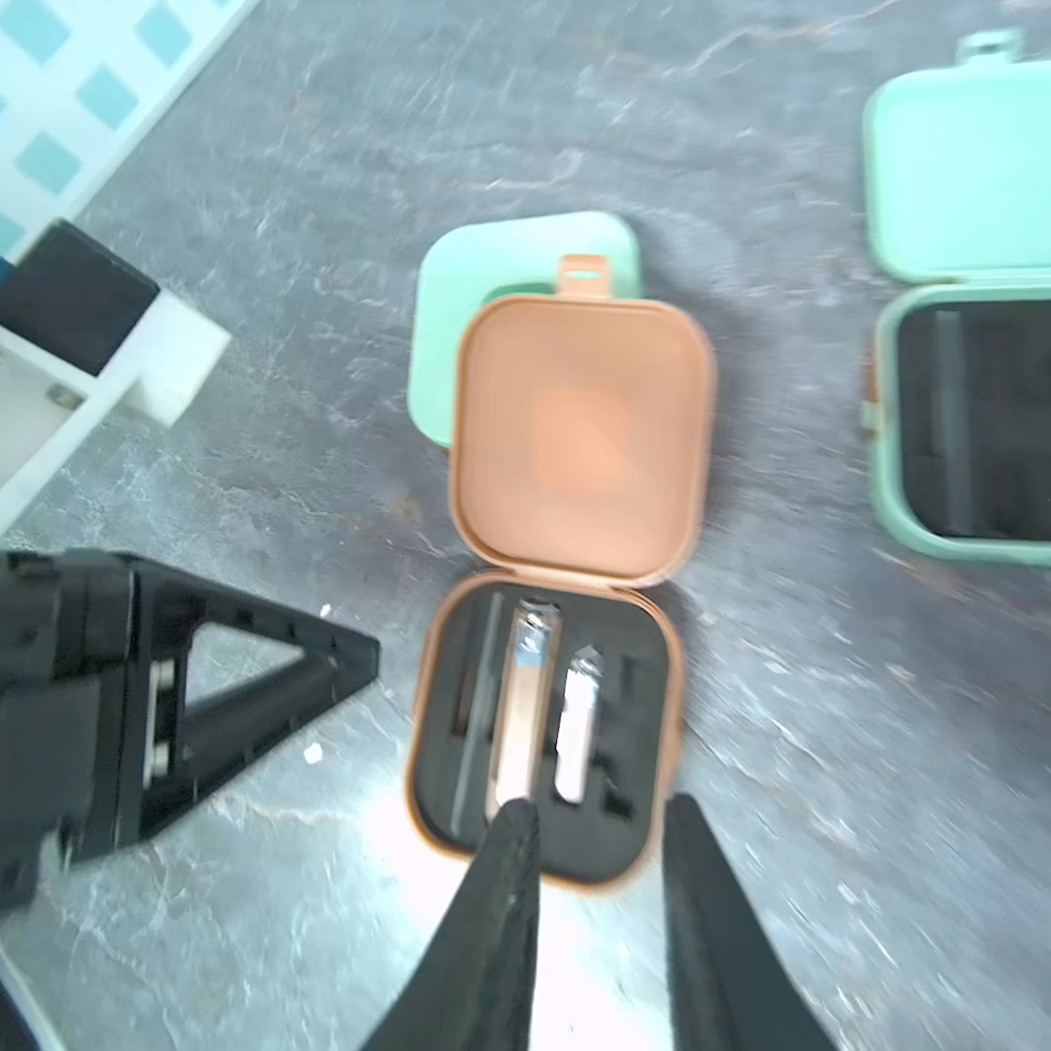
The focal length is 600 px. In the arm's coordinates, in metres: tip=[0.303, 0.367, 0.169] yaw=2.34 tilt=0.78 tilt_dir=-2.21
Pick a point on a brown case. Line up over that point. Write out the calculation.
Brown case: pixel (579, 437)
Going straight down, the gripper lands at: (664, 768)
Offset right in the image ≈ -0.032 m
Offset up in the image ≈ 0.122 m
Image right, in the arm's axes = (cos(yaw), sin(yaw)) = (cos(2.34), sin(2.34)) = (-0.696, 0.718)
Image up, in the arm's axes = (-sin(yaw), cos(yaw)) = (-0.718, -0.696)
Move = offset right * image right + offset up * image up = -0.032 * (-0.696, 0.718) + 0.122 * (-0.718, -0.696) = (-0.065, -0.108) m
Target = tip + move = (0.303, 0.367) + (-0.065, -0.108) = (0.238, 0.259) m
Length of the move = sqrt((-0.065)^2 + (-0.108)^2) = 0.126 m
Lined up already (within 0.02 m)? 0.126 >= 0.02, so no
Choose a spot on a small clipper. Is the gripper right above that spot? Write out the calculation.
Small clipper: pixel (574, 742)
Going straight down, the gripper lands at: (664, 768)
Offset right in the image ≈ -0.035 m
Offset up in the image ≈ 0.008 m
Image right, in the arm's axes = (cos(yaw), sin(yaw)) = (cos(2.34), sin(2.34)) = (-0.696, 0.718)
Image up, in the arm's axes = (-sin(yaw), cos(yaw)) = (-0.718, -0.696)
Move = offset right * image right + offset up * image up = -0.035 * (-0.696, 0.718) + 0.008 * (-0.718, -0.696) = (0.019, -0.031) m
Target = tip + move = (0.303, 0.367) + (0.019, -0.031) = (0.322, 0.336) m
Length of the move = sqrt(0.019^2 + (-0.031)^2) = 0.036 m
Lined up (within 0.02 m)? 0.036 >= 0.02, so no
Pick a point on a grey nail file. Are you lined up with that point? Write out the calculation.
Grey nail file: pixel (485, 697)
Going straight down, the gripper lands at: (664, 768)
Offset right in the image ≈ -0.075 m
Offset up in the image ≈ 0.024 m
Image right, in the arm's axes = (cos(yaw), sin(yaw)) = (cos(2.34), sin(2.34)) = (-0.696, 0.718)
Image up, in the arm's axes = (-sin(yaw), cos(yaw)) = (-0.718, -0.696)
Move = offset right * image right + offset up * image up = -0.075 * (-0.696, 0.718) + 0.024 * (-0.718, -0.696) = (0.035, -0.071) m
Target = tip + move = (0.303, 0.367) + (0.035, -0.071) = (0.338, 0.296) m
Length of the move = sqrt(0.035^2 + (-0.071)^2) = 0.079 m
Lined up (within 0.02 m)? 0.079 >= 0.02, so no
